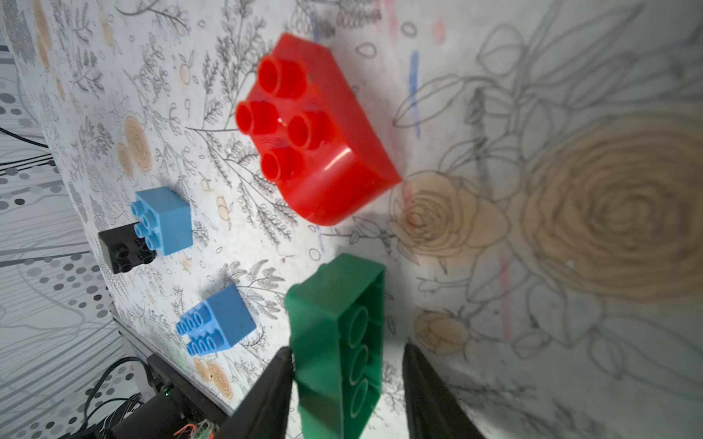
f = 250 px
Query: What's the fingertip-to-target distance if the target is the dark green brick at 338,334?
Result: roughly 2.9 centimeters
